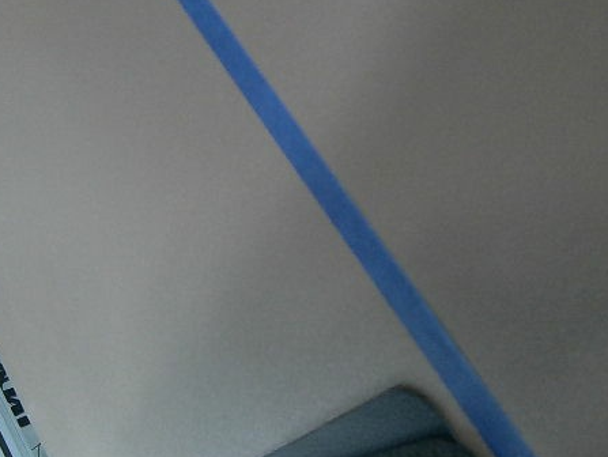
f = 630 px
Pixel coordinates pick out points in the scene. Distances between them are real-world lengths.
distance the spot at x=121, y=170 to the spot at x=267, y=336: 92mm
viewer distance to the spot at x=267, y=336: 202mm
the spot at x=121, y=170 compared to the spot at x=366, y=310, nearer: The spot at x=366, y=310
